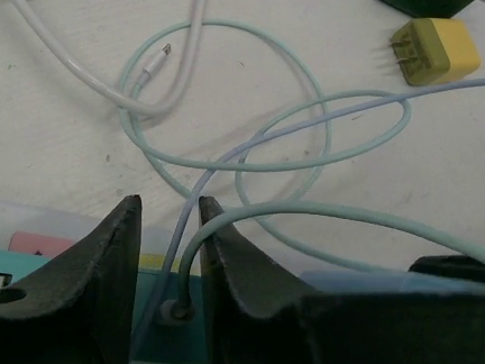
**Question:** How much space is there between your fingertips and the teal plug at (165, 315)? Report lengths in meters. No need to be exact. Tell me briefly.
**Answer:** 0.04 m.

